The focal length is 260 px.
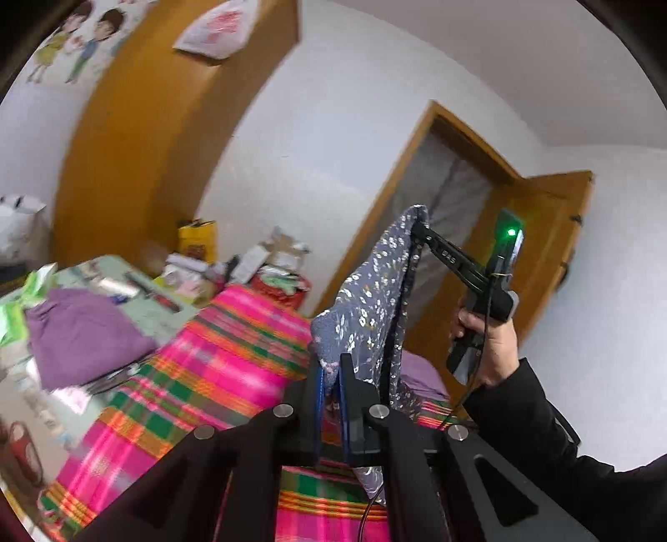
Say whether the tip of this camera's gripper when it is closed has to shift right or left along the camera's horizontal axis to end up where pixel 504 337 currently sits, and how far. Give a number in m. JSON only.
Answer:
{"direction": "right", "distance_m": 0.223}

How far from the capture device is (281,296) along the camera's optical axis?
1254 millimetres

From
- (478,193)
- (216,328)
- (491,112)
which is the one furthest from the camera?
(478,193)

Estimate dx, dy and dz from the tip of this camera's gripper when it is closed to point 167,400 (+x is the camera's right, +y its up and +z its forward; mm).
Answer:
(-227, -117, 151)

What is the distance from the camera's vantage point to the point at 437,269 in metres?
1.83

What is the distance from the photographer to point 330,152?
1318 mm

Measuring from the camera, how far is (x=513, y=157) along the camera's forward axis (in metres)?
1.29

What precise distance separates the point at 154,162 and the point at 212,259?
0.69m

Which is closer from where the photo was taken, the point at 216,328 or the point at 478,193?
the point at 216,328

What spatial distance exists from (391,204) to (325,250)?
591 millimetres

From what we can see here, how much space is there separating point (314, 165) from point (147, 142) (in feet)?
3.01

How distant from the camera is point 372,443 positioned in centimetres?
6.7

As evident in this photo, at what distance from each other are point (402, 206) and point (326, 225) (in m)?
0.59

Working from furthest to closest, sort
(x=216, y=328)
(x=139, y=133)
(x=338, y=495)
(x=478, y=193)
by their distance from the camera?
(x=478, y=193)
(x=139, y=133)
(x=216, y=328)
(x=338, y=495)

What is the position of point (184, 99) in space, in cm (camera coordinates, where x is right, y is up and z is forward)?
(-62.2, 81.9, 72.2)

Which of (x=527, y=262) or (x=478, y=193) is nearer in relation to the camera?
(x=527, y=262)

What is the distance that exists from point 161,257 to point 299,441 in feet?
4.63

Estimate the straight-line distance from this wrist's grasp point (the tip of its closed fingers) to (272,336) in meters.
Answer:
0.47

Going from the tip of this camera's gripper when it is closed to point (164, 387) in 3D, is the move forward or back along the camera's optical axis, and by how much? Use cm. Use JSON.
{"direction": "forward", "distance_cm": 16.6}

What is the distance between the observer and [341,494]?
281 millimetres

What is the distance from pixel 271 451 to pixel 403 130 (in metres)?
1.63

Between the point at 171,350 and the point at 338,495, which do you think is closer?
the point at 338,495

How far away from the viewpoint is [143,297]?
0.59 meters

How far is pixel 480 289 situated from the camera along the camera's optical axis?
0.869 feet

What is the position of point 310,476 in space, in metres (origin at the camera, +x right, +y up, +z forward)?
(-0.029, -0.263, 0.293)

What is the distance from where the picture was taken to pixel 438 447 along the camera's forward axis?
0.206 feet

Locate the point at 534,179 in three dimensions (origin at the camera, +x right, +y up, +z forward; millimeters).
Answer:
(1312, 718, 1132)
